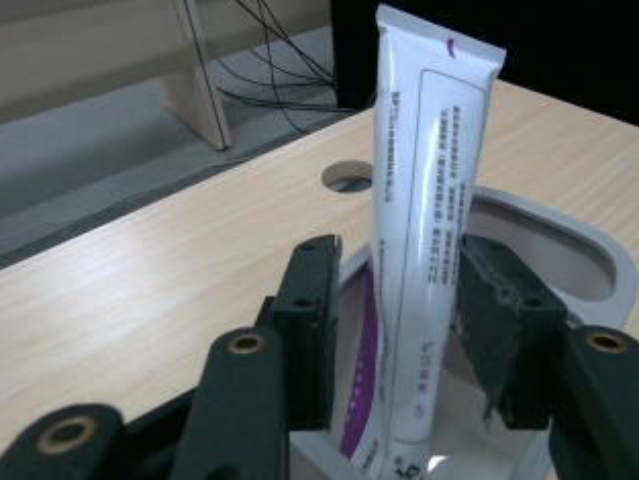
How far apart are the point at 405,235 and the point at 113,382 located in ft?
0.674

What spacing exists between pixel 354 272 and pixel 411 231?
0.029 metres

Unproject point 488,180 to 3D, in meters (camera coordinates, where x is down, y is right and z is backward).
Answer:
(-0.050, 0.143, -0.360)

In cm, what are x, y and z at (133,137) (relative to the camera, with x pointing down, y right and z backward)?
(-42.8, -77.0, -193.3)

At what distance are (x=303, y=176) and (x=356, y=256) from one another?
25.3cm

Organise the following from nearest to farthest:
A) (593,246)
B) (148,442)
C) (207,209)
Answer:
(148,442) < (593,246) < (207,209)

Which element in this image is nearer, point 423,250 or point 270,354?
point 270,354

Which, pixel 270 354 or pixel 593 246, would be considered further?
pixel 593 246

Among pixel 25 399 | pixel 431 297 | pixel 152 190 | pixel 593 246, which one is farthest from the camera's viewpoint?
pixel 152 190

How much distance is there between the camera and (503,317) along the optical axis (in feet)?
0.248

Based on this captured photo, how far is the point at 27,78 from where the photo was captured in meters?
1.325

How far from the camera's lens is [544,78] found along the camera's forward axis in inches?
39.80

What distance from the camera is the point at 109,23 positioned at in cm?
135.7

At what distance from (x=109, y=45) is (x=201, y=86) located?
0.320 metres

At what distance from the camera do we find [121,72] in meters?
1.448

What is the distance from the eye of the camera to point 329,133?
44.2cm

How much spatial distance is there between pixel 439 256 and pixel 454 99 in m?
0.047

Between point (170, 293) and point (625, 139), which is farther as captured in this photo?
point (625, 139)

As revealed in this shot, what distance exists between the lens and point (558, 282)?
0.155 m

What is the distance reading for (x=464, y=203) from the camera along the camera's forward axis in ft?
0.395

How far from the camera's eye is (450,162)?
0.123 meters

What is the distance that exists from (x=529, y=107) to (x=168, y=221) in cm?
36.7

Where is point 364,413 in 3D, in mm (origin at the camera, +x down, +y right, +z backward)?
(52, 14, -132)
